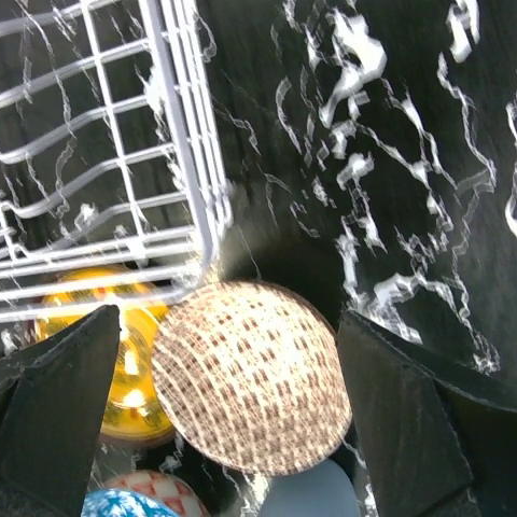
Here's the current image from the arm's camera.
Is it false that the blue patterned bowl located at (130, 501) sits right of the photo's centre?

yes

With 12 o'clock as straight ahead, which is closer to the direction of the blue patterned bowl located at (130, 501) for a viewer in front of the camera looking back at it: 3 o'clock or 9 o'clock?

3 o'clock

